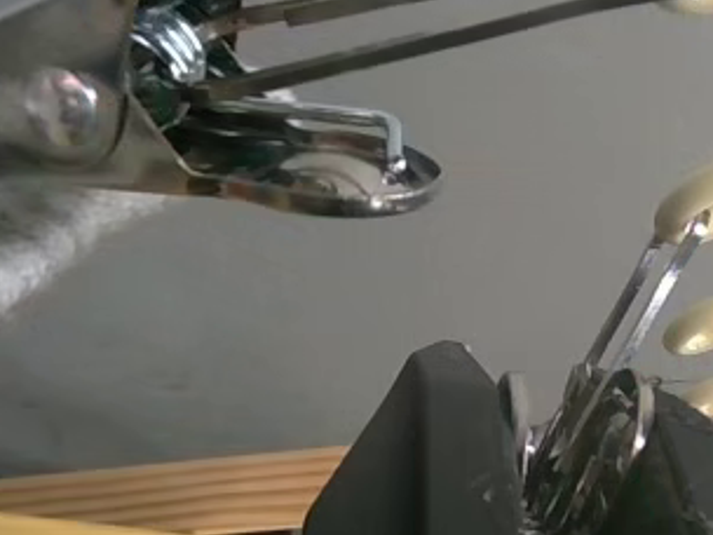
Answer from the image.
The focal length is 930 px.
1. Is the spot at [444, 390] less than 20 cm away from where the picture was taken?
Yes
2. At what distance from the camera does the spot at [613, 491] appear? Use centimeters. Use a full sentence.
The camera is separated from the spot at [613, 491] by 7.6 cm.
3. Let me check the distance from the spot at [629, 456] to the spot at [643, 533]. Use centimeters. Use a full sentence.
Between the spot at [629, 456] and the spot at [643, 533], the distance is 0.7 cm.
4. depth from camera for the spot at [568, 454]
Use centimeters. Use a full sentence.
The spot at [568, 454] lies at roughly 8.1 cm from the camera.
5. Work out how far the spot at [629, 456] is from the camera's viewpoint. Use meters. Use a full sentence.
The z-distance from the camera to the spot at [629, 456] is 0.075 m.
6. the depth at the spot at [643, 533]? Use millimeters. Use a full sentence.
The range from the camera to the spot at [643, 533] is 69 mm.
